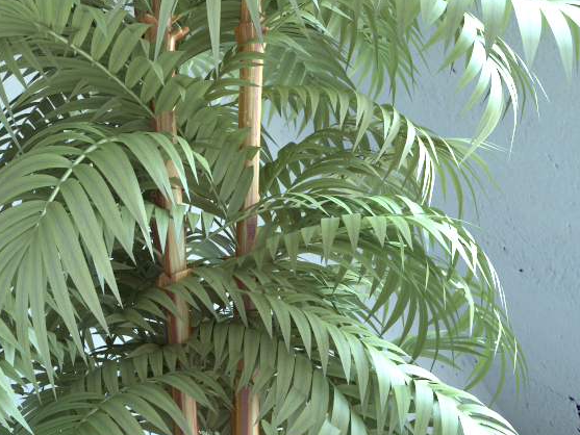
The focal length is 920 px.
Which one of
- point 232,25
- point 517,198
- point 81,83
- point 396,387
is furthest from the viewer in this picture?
point 517,198

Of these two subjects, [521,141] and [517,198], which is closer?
[521,141]

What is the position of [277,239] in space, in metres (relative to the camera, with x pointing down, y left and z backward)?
(0.02, 0.01, -0.88)

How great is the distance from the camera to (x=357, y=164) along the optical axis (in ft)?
3.60

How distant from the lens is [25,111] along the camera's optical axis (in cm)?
197

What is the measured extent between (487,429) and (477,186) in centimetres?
142

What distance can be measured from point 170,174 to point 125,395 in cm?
23

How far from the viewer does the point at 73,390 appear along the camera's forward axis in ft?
2.81

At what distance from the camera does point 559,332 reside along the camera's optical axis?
2355 millimetres

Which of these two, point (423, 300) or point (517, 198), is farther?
point (517, 198)

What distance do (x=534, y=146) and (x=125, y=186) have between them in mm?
1390

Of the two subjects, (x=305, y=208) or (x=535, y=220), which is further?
(x=535, y=220)

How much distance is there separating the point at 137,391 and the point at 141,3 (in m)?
0.40

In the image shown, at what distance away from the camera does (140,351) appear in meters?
0.91

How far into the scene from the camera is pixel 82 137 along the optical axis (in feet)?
2.56

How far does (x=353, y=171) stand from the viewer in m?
1.13

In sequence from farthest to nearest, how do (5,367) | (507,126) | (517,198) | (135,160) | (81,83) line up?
(517,198) > (507,126) > (135,160) > (81,83) > (5,367)

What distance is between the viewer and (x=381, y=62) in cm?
127

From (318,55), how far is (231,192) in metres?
0.32

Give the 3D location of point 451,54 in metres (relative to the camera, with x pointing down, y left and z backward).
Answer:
(-0.13, -0.13, -0.77)

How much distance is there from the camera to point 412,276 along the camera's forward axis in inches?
37.9

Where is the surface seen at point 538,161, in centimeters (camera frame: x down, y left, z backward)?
(-12, -52, -198)

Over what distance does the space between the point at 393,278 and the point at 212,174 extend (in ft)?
0.82
